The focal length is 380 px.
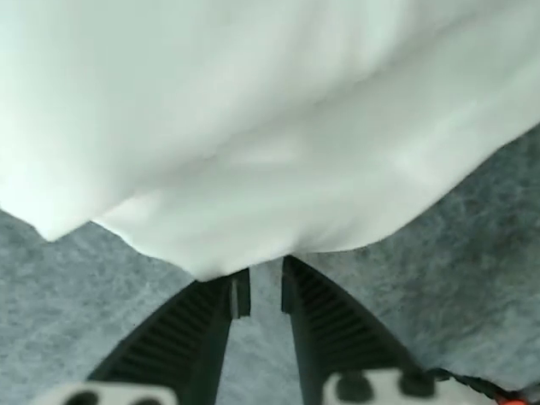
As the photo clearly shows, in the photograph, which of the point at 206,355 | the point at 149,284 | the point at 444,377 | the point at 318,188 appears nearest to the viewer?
the point at 206,355

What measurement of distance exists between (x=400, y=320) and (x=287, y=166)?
9.9cm

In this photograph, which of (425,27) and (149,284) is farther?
(149,284)

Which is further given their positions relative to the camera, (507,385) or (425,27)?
(507,385)

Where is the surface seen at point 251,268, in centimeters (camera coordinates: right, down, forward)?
(-0.7, 2.4, 13.8)

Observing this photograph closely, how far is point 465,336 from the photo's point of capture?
182 mm

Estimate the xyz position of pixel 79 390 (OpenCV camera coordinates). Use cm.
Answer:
(-3.6, 3.5, 7.2)

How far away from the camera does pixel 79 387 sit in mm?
73

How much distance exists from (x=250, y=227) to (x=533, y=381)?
0.209m

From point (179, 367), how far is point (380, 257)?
0.087 meters

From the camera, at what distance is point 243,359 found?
0.164 m

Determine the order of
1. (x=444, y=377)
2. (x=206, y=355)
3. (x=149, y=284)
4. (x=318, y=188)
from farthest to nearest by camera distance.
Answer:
(x=444, y=377), (x=149, y=284), (x=318, y=188), (x=206, y=355)

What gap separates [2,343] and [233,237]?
0.102 m

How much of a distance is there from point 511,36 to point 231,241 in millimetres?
93

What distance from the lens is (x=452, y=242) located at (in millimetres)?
145

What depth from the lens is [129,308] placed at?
141 mm

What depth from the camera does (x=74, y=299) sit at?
136mm

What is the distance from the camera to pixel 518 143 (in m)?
0.124

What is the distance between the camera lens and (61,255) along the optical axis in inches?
4.90

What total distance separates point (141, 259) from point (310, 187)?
6.2 cm

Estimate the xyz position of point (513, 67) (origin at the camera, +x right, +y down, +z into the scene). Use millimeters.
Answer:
(65, -36, 104)

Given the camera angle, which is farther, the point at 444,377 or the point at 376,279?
the point at 444,377

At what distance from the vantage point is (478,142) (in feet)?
0.378
